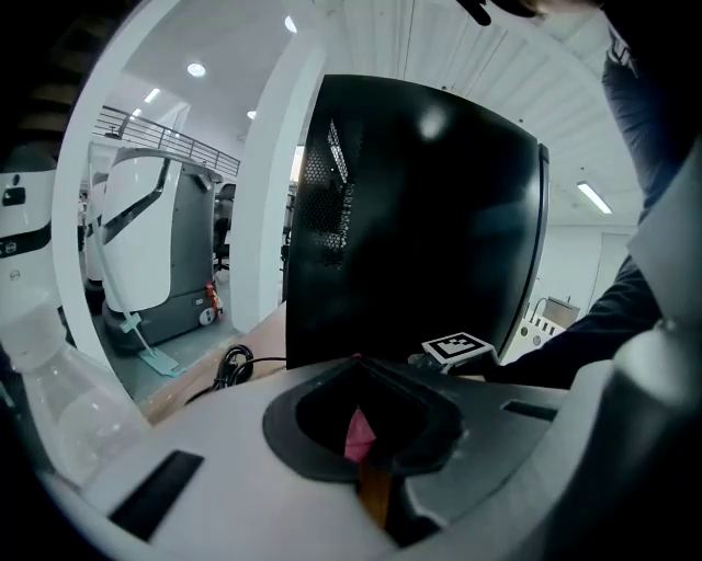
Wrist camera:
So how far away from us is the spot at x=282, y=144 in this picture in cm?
That's 78.4 cm.
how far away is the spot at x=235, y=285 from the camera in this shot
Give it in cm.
Approximately 96.3 cm.
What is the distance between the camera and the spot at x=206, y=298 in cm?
93.5 cm.
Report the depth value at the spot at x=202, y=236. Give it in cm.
Roughly 85.1 cm.
